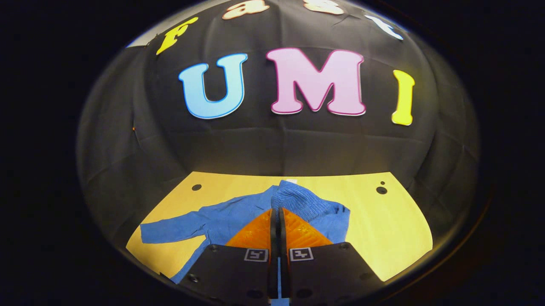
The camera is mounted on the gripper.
Give me the depth of pixel column 255, row 135.
1. 110.4 cm 2. 53.9 cm 3. 26.4 cm 4. 12.9 cm
2. 53.9 cm
is pixel column 331, row 202 closer than 87 cm to the camera
1. Yes 2. No
1. Yes
Next: pixel column 219, row 160 or pixel column 290, row 230, which is closer to the camera?
1. pixel column 219, row 160 2. pixel column 290, row 230
2. pixel column 290, row 230
Tell me how far into the scene pixel column 309, row 94 sits, measured from the camera.
1. 24.0 cm 2. 13.5 cm 3. 75.6 cm 4. 42.6 cm
4. 42.6 cm
How far away does pixel column 184, row 75 sit from the point where this was shot?
1. 23.8 cm 2. 39.8 cm
2. 39.8 cm
what depth is pixel column 187, row 91 at
1. 31.1 cm 2. 44.1 cm
2. 44.1 cm
